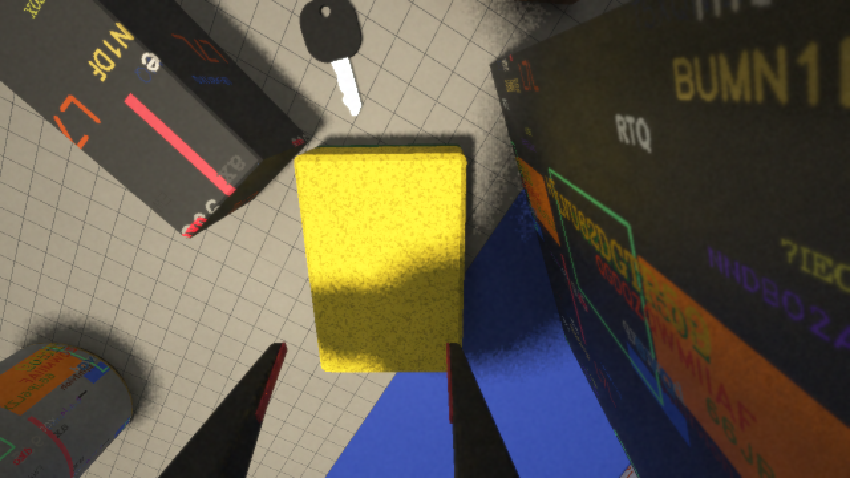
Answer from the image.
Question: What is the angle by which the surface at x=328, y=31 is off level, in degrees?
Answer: 0

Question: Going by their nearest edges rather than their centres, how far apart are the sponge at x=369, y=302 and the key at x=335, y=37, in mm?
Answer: 12

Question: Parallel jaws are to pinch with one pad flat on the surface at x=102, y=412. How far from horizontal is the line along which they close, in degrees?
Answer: 0

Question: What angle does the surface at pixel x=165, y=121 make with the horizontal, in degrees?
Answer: 0

